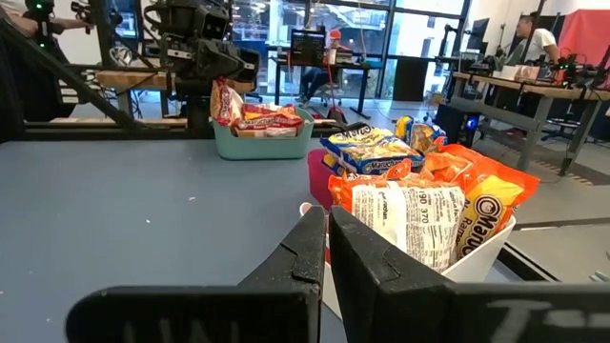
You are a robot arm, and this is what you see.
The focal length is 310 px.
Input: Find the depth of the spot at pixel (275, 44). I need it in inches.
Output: 183.5in.
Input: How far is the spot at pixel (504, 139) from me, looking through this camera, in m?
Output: 3.268m.
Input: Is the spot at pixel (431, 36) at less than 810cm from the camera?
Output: Yes.
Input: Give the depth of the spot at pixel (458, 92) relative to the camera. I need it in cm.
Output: 376.5cm.
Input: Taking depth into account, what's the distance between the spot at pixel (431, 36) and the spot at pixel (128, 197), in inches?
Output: 225.9in.
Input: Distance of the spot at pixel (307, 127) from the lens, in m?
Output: 0.608m.
